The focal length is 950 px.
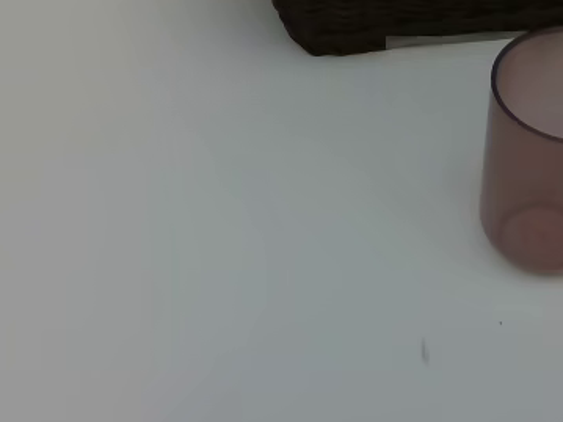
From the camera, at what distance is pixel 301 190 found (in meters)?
0.463

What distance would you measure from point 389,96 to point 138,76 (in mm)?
133

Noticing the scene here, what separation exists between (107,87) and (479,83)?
0.641 feet

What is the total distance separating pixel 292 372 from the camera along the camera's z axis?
1.323 ft

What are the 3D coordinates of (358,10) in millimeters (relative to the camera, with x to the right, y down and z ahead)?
(39, -102, 488)

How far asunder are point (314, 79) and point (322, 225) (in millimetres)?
96

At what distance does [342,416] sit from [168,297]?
98mm

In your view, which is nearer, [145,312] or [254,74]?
[145,312]

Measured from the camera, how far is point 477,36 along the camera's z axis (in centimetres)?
51.7

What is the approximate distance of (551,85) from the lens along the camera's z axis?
388 mm

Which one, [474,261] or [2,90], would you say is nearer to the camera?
[474,261]

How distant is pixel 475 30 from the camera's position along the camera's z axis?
0.512 meters

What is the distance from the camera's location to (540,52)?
0.379m

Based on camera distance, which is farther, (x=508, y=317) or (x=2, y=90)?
(x=2, y=90)

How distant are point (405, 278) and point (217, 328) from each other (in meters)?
0.087

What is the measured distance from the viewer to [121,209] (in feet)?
1.518

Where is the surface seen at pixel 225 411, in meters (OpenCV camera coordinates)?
(-0.023, 0.083, 0.395)

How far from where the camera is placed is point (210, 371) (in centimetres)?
40.7

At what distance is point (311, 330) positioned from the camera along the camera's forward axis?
1.362 ft

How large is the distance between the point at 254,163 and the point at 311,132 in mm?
34

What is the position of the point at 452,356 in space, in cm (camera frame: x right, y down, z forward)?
(7.3, 6.3, 40.2)
